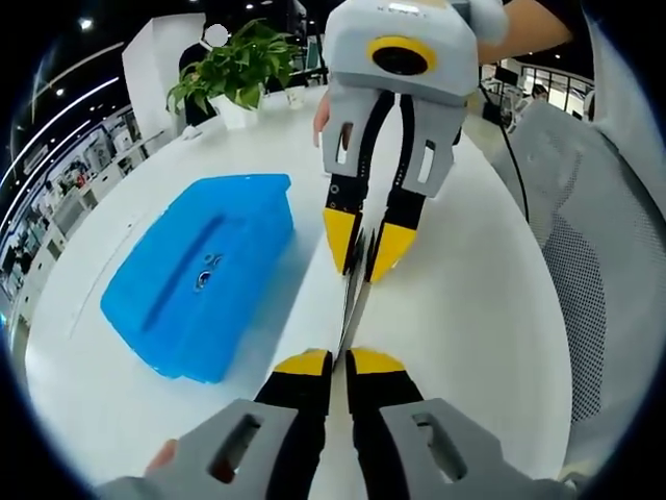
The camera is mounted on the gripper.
Input: Looking at this photo, is the spot at [242, 307] or the spot at [514, 238] farther from where the picture was taken?
Output: spot at [514, 238]
Input: In three-dimensional space, how far apart are the spot at [242, 307] and the spot at [468, 414] (metres)? Leave out the unit.
Output: 0.160
Input: I need the actual distance from the spot at [212, 236] to the spot at [479, 301], not the on-screen one. Use metres. Leave out the unit.
Output: 0.251
Input: At what distance from the camera does the spot at [308, 148] appear (metres)? Leave out the unit.
Output: 0.344
Input: Which lies at a shorter distance from the camera: the spot at [233, 333] or the spot at [212, 236]?
Output: spot at [233, 333]
Input: How far is the spot at [479, 301] from where the picture was taken (metres)? Leave out the unit.
Output: 0.134
Input: Is distance camera to the spot at [468, 414] smaller than 0.2 m?
Output: yes
